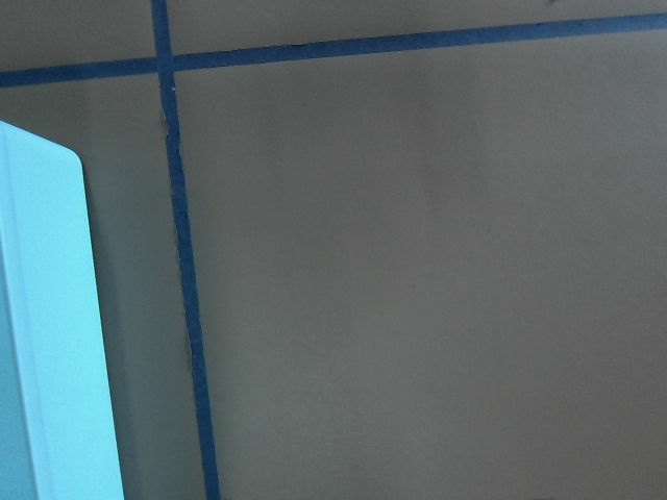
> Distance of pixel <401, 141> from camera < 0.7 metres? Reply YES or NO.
YES
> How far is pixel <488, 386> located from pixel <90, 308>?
0.274 metres
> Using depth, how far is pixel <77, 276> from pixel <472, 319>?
0.261 metres
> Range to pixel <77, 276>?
0.299 metres
